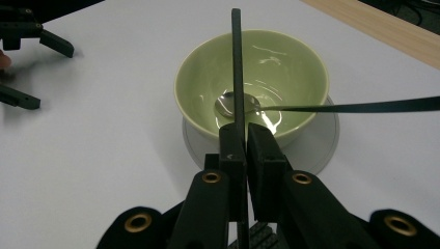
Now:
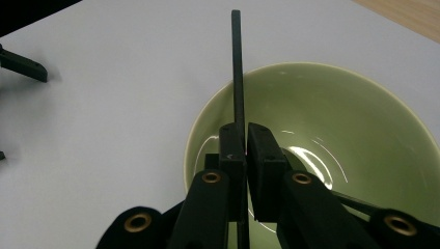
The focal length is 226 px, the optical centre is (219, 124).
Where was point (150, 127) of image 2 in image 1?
[152, 88]
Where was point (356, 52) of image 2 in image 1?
[311, 41]
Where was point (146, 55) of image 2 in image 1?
[152, 40]
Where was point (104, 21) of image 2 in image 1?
[119, 16]
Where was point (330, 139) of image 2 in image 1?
[280, 89]
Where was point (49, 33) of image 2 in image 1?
[74, 24]
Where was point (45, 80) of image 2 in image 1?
[71, 56]
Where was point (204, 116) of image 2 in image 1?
[191, 61]
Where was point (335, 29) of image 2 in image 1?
[298, 26]
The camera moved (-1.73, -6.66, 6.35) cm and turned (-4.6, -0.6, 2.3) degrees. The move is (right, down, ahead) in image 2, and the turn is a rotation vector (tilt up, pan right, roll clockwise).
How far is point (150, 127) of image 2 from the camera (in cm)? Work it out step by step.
Same point in image 1: (152, 88)
Lens distortion: small
Corrected for the turn = (152, 88) rotated by (4.6, 0.6, -2.3) degrees = (152, 72)
Parallax in y = 72 - 127 = -55 px
Pixels from centre = 72 - 124 = -52 px
Depth = (focal length * move down - pixels from centre * move ahead) / parallax = (226 * (-6.66) - (-52) * 6.35) / (-55) = (-1505.16 - (-330.2)) / (-55) = -1174.96 / (-55) = 21.4 cm
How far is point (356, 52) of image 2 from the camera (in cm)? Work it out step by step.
Same point in image 1: (311, 41)
Lens distortion: small
Corrected for the turn = (311, 41) rotated by (4.6, 0.6, -2.3) degrees = (313, 15)
Parallax in x = 313 - 356 = -43 px
Pixels from centre = 313 - 219 = 94 px
Depth = (focal length * move right - pixels from centre * move ahead) / parallax = (226 * (-1.73) - 94 * 6.35) / (-43) = (-390.98 - 596.9) / (-43) = -987.88 / (-43) = 23.0 cm
